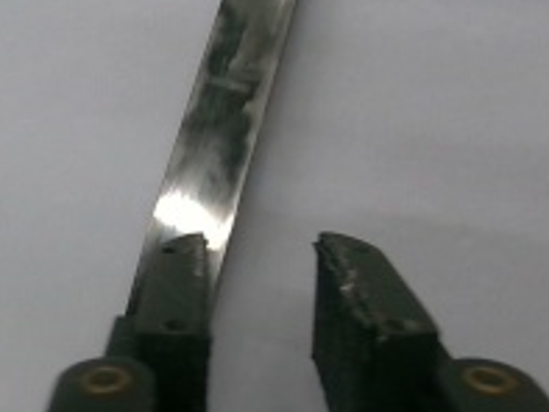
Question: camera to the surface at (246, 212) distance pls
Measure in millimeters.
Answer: Maybe 132 millimeters.

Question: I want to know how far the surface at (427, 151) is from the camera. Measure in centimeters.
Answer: I'd estimate 13.3 centimeters.

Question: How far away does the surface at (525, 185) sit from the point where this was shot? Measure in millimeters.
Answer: Estimated at 128 millimeters.

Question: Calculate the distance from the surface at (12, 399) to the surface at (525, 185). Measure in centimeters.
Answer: ~11.5 centimeters

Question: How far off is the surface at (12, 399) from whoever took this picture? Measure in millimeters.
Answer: It's roughly 122 millimeters from the lens.

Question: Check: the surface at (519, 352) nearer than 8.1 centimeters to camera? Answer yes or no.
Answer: no

